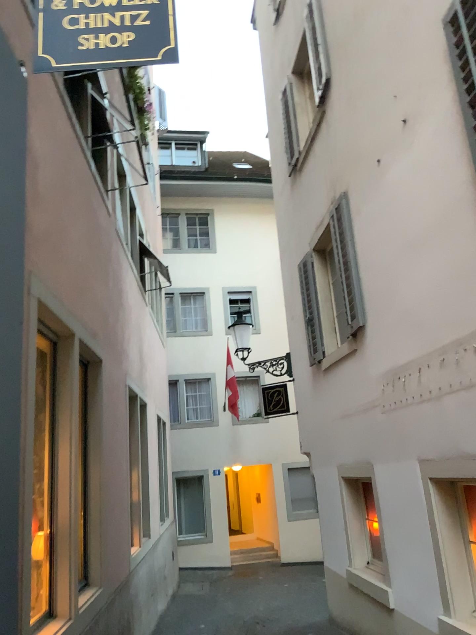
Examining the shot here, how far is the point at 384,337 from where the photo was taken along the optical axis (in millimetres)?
4941

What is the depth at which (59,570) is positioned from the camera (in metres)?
3.70

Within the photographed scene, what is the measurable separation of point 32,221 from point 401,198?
2.94 meters

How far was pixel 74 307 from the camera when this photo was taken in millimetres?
4359

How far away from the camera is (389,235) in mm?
4773

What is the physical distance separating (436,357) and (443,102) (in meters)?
1.84

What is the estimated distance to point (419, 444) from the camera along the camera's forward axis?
14.2 ft

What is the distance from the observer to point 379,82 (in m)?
4.96

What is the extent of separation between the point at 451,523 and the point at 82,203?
4.17 meters

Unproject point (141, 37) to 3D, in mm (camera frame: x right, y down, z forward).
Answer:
(-477, -1365, 2645)

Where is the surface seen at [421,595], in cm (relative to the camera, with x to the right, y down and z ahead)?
(152, 234, 436)

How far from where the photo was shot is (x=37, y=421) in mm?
3953

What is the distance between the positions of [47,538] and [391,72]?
15.4 feet

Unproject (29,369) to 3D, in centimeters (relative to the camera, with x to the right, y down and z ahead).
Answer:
(-109, 31, 278)

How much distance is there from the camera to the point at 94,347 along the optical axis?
16.0 ft

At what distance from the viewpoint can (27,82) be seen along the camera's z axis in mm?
3445
